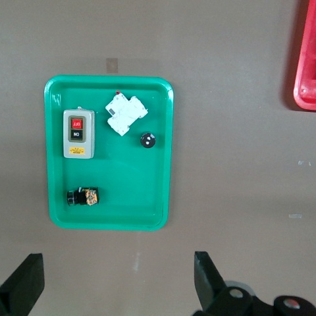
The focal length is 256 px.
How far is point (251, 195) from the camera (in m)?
0.585
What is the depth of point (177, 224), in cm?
60.1
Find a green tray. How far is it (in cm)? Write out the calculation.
Position in the image: (55, 211)
Edge pixels: (105, 229), (109, 75)
Apparent size = √((109 - 105)² + (229 - 75)²) = 154 px
Actual size ≈ 33.2 cm
Depth = focal length × actual size / apparent size = 256 × 33.2 / 154 = 55.2 cm
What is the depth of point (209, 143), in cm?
56.2
